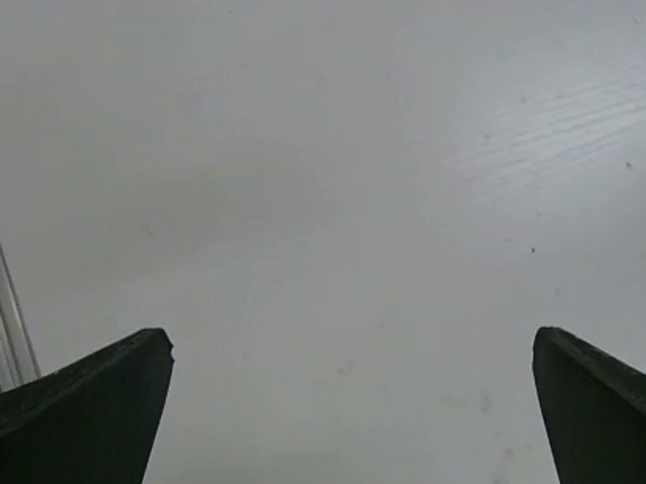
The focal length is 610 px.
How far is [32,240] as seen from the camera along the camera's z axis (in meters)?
0.440

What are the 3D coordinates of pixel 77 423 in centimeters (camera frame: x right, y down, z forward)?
(-4.3, 3.2, 10.8)

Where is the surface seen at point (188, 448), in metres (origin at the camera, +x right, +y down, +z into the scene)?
(-0.090, 0.139, 0.411)

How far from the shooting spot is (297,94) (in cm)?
41.7

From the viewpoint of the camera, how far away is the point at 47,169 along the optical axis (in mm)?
441

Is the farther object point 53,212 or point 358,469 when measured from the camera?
point 53,212

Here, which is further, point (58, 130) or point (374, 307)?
point (58, 130)

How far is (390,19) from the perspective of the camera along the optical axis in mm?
411

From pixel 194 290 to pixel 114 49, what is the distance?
17.6cm

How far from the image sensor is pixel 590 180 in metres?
0.382

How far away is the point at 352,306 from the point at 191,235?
0.119 m

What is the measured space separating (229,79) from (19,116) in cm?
15.2

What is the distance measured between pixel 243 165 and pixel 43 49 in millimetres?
167

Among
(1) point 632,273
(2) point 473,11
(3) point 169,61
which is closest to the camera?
(1) point 632,273

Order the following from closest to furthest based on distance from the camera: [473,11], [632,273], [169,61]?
[632,273] < [473,11] < [169,61]

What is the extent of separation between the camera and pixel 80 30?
1.460 feet

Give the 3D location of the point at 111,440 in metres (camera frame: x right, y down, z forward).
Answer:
(-0.042, 0.039, 0.122)

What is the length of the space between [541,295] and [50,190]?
0.341 m

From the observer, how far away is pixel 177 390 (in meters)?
0.415

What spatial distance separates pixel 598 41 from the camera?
15.30 inches

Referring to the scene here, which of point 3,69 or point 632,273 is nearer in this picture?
point 632,273

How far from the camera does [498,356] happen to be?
383 mm

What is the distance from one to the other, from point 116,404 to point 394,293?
11.30 inches
